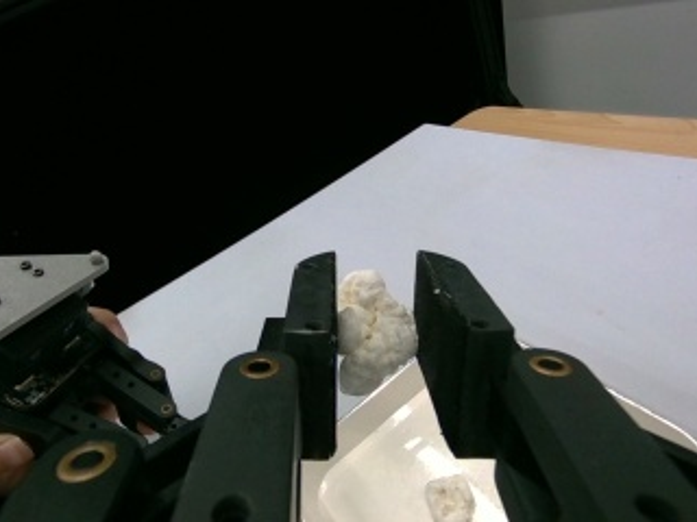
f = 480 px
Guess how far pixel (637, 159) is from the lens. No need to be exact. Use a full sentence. Looking through the camera, pixel (637, 159) is about 40 centimetres away.
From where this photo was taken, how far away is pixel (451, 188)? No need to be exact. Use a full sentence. Pixel (451, 188) appears at a camera distance of 48 centimetres.
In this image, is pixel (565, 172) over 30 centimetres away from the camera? Yes.
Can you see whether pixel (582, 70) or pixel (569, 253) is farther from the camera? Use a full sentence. Comparing pixel (582, 70) with pixel (569, 253), the object at greater depth is pixel (582, 70).
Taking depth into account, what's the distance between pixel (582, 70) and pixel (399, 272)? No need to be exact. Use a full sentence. In the real scene, pixel (582, 70) and pixel (399, 272) are separated by 115 centimetres, point to point.
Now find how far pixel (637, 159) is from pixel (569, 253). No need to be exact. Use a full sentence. Pixel (569, 253) and pixel (637, 159) are 13 centimetres apart.
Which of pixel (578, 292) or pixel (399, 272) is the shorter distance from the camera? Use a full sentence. The nearer to the camera, of pixel (578, 292) and pixel (399, 272), is pixel (578, 292).
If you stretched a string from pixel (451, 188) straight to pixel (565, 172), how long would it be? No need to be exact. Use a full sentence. The vector from pixel (451, 188) to pixel (565, 172) has a length of 10 centimetres.
